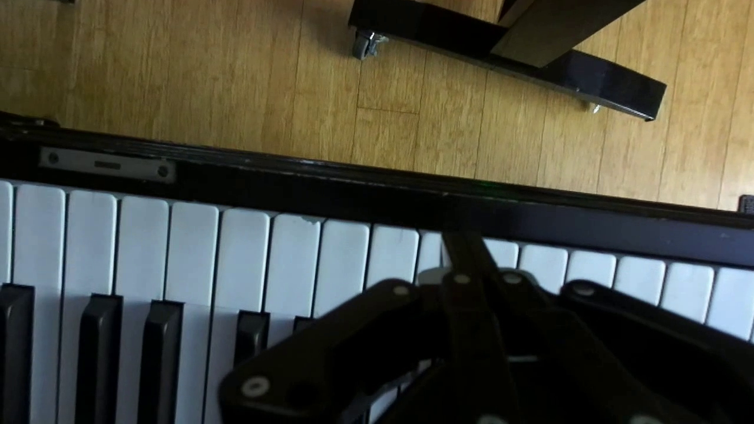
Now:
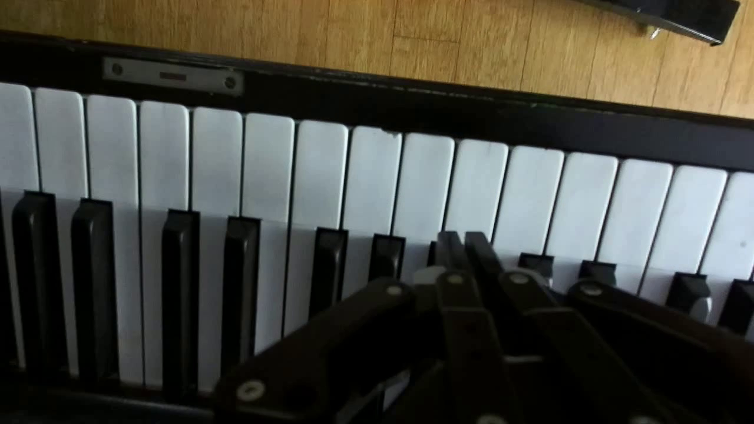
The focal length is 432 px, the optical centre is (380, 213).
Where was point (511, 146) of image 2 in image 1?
[421, 232]
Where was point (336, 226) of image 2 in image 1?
[258, 309]
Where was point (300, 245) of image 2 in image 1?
[222, 328]
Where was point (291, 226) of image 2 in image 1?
[214, 309]
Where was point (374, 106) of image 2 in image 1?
[298, 194]
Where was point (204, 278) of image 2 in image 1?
[124, 362]
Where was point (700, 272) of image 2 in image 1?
hidden
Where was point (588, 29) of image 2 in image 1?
[537, 104]
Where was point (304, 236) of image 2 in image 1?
[226, 319]
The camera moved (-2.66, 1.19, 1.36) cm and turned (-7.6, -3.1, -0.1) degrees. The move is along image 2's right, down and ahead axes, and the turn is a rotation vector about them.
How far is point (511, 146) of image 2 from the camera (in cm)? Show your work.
Match in image 1: (421, 232)
Lens distortion: small
Without the rotation = (421, 232) rotated by (7.6, 3.1, 0.1) degrees = (445, 175)
Disparity in x = 445 − 511 = -66 px
Pixels from centre = 445 − 380 = 65 px
Depth = (focal length × move right − pixels from centre × move ahead) ÷ disparity = (432 × (-2.66) − 65 × 1.36) ÷ (-66) = (-1149.12 − 88.4) ÷ (-66) = -1237.52 ÷ (-66) = 18.8 cm
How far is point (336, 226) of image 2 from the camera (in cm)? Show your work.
Match in image 1: (258, 309)
Lens distortion: small
Without the rotation = (258, 309) rotated by (7.6, 3.1, 0.1) degrees = (285, 249)
Disparity in x = 285 − 336 = -51 px
Pixels from centre = 285 − 380 = -95 px
Depth = (focal length × move right − pixels from centre × move ahead) ÷ disparity = (432 × (-2.66) − (-95) × 1.36) ÷ (-51) = (-1149.12 − (-129.2)) ÷ (-51) = -1019.92 ÷ (-51) = 20.0 cm
